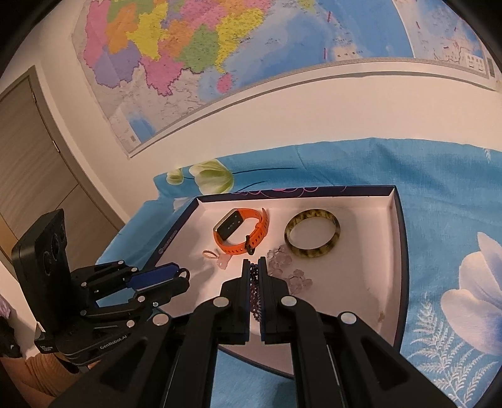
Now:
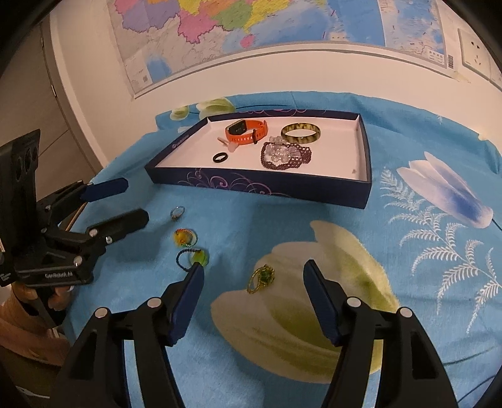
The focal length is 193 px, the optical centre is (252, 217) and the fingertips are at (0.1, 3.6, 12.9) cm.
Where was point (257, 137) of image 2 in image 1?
[252, 245]
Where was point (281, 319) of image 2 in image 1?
out of view
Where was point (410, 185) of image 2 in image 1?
[452, 324]
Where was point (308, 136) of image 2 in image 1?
[320, 247]
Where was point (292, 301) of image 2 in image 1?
out of view
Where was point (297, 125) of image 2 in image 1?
[307, 214]
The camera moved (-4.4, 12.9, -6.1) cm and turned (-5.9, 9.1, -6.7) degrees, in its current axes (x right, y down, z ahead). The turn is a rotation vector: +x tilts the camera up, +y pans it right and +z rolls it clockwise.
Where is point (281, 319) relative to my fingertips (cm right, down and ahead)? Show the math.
Match in image 1: out of view, so can't triangulate
Depth ≈ 11.4 cm
Right of the camera ≈ 2.0 cm
Down from the camera ≈ 6.8 cm
From the fingertips = (right, down, depth) - fingertips = (2.0, 6.8, 11.4) - (0.1, 3.6, 12.9) = (1.9, 3.2, -1.5) cm
Between the fingers? no
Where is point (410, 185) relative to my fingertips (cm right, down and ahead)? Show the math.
Match in image 1: (452, 324)
Lens distortion: too large to triangulate
Depth ≈ 16.1 cm
Right of the camera ≈ 18.0 cm
Down from the camera ≈ -3.6 cm
From the fingertips = (right, down, depth) - fingertips = (18.0, -3.6, 16.1) - (0.1, 3.6, 12.9) = (17.9, -7.2, 3.2) cm
Between the fingers? no
